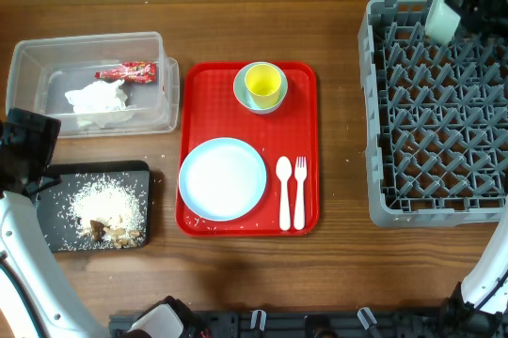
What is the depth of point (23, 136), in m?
0.58
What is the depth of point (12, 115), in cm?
59.6
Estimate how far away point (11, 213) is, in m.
0.41
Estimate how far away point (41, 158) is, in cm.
59.1
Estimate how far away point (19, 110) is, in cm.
59.7
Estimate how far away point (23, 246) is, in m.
0.40
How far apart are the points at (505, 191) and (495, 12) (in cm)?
32.7
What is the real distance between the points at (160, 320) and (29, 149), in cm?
29.8
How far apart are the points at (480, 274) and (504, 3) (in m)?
0.46
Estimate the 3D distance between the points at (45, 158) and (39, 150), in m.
0.01
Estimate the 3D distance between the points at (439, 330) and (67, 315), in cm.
58.6
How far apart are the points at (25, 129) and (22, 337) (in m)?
0.31
